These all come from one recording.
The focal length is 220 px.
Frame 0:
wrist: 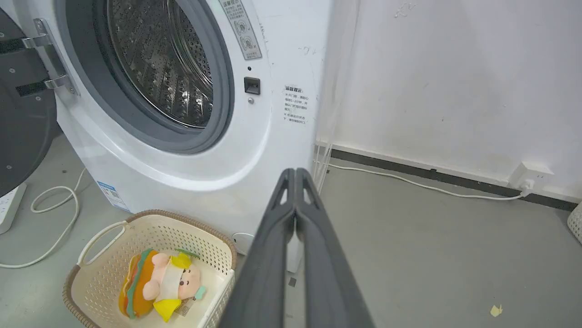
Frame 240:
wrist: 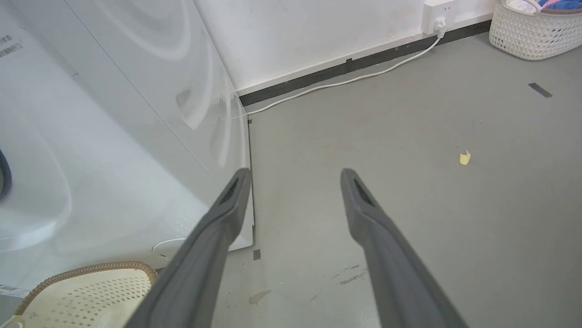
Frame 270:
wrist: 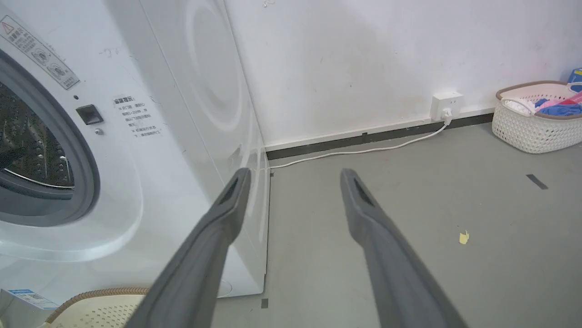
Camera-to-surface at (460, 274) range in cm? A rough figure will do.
About 47 cm
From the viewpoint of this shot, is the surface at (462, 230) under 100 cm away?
Yes
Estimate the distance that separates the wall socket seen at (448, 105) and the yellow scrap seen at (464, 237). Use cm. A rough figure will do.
About 49 cm
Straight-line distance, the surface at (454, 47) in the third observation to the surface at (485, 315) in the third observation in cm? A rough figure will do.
About 75 cm
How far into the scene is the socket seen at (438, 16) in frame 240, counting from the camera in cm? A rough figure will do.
About 67 cm
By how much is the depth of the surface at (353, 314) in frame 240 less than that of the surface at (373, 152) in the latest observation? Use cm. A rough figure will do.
48 cm
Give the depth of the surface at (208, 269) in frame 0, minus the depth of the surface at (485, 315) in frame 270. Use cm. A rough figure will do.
16 cm
